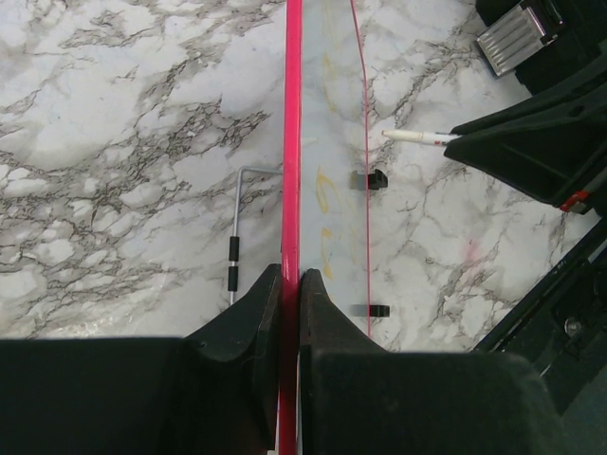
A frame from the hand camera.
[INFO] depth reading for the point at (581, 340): 20.0 in
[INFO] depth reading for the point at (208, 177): 15.6 in
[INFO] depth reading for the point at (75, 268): 13.7 in
